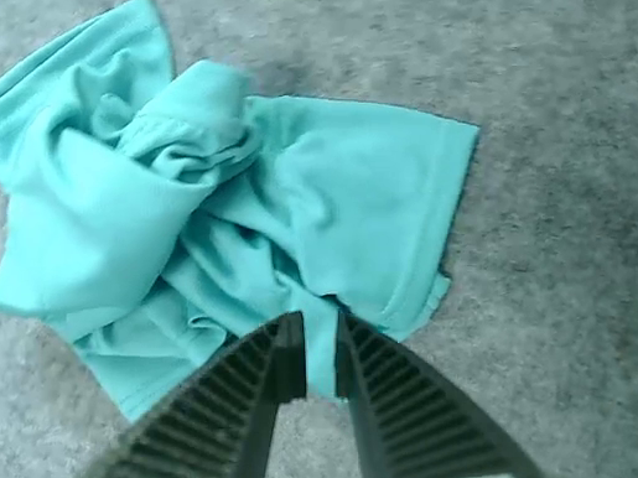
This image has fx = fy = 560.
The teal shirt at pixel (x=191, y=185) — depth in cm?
Close to 22.2 centimetres.
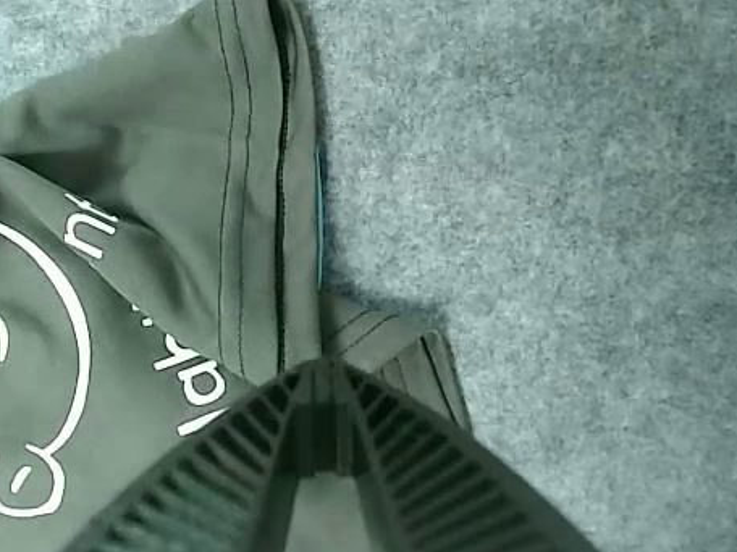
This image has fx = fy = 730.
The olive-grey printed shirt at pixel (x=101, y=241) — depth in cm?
Close to 22.7 centimetres.
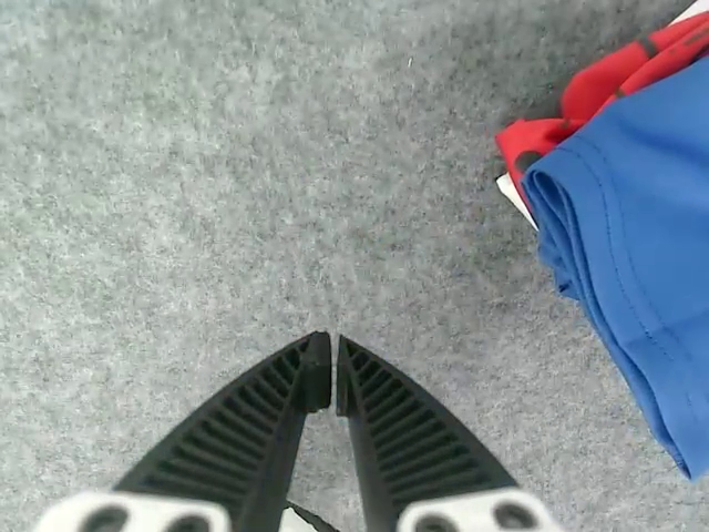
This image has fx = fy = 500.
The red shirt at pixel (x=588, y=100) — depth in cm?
Close to 19.4 centimetres.
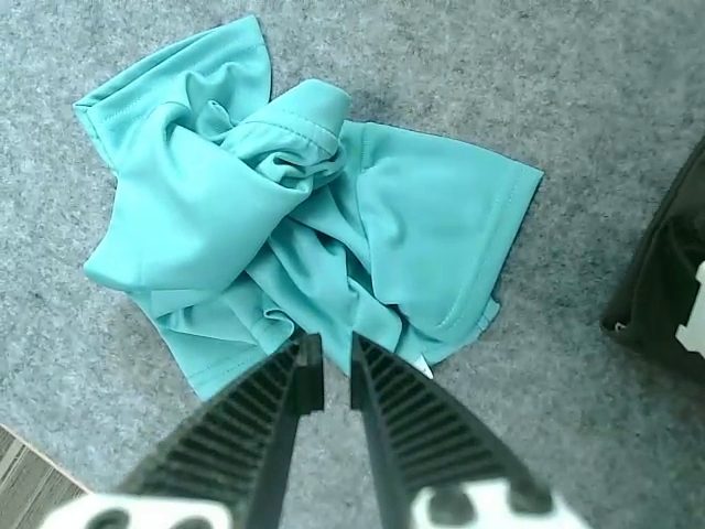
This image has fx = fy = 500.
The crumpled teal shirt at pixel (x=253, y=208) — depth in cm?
Close to 21.6 centimetres.
